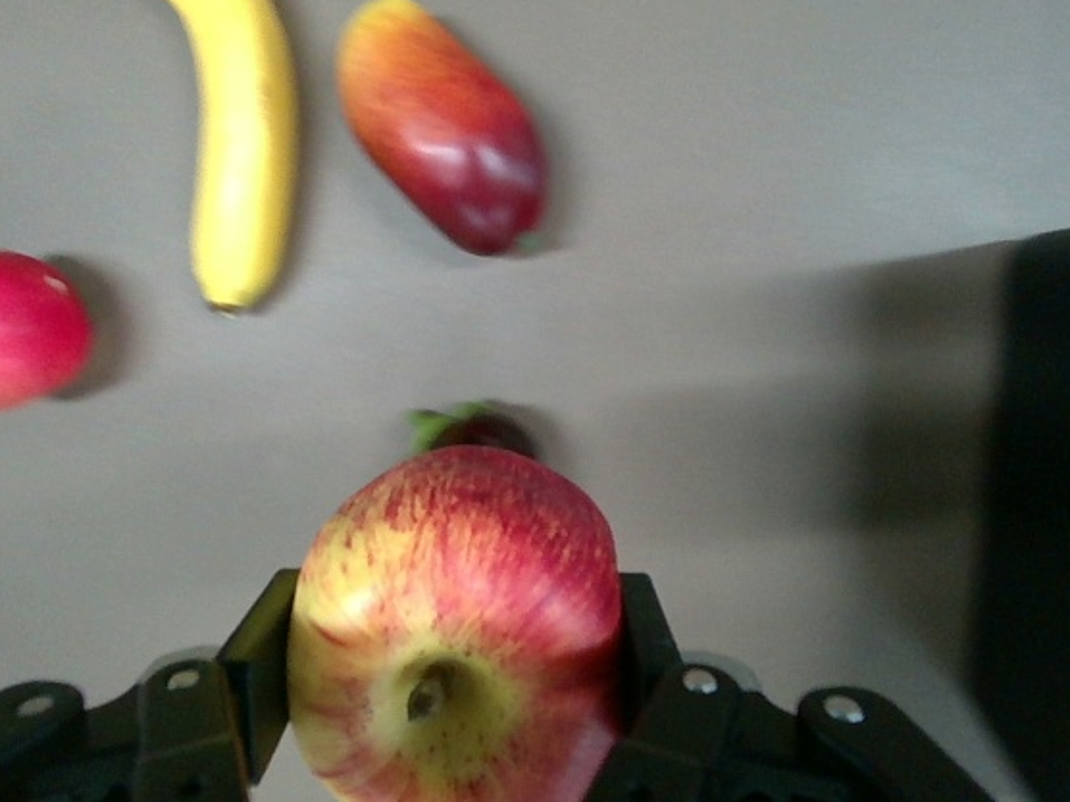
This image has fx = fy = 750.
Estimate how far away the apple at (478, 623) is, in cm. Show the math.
Real size ≈ 6.1 cm
Edge pixels: (291, 623), (620, 623)
Size in pixels = 620 - 291 = 329 px
Distance = focal length * real size / size in pixels = 750 * 6.1 / 329 = 13.9 cm
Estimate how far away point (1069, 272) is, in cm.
26.7
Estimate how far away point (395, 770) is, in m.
0.133
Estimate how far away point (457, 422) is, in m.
0.333
